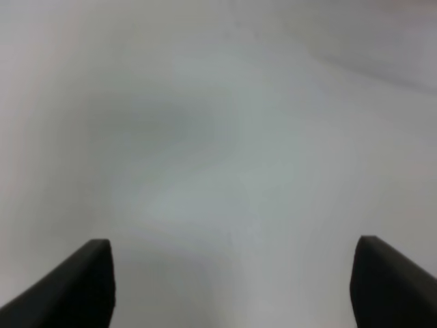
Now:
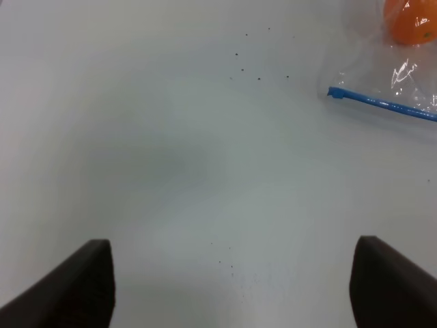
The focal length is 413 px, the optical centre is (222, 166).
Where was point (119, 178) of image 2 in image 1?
[113, 152]
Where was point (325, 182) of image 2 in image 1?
[326, 155]
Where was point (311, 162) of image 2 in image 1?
[311, 133]
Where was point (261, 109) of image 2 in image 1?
[260, 78]
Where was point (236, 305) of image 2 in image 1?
[234, 281]
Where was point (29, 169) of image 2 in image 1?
[20, 143]
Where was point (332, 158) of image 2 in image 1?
[334, 129]
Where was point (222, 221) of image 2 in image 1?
[220, 195]
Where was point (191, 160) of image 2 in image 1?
[188, 133]
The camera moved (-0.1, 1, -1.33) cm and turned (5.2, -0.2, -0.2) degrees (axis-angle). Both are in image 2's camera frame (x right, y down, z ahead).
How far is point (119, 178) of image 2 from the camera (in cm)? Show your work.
In image 1: (113, 152)
Lens distortion: small
Corrected for the turn = (113, 152) rotated by (-5.2, 0.2, 0.2) degrees = (114, 189)
Shift in y = 189 - 178 = 11 px
Pixels from centre = 189 - 166 = 23 px
Depth = (focal length × move down - pixels from centre × move ahead) / shift = (413 × 1 - 23 × (-1.33)) / 11 = (413 - (-30.59)) / 11 = 443.59 / 11 = 40.3 cm
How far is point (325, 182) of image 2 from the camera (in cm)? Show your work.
In image 1: (326, 155)
Lens distortion: small
Corrected for the turn = (326, 155) rotated by (-5.2, 0.2, 0.2) degrees = (328, 193)
Shift in y = 193 - 182 = 11 px
Pixels from centre = 193 - 166 = 27 px
Depth = (focal length × move down - pixels from centre × move ahead) / shift = (413 × 1 - 27 × (-1.33)) / 11 = (413 - (-35.91)) / 11 = 448.91 / 11 = 40.8 cm
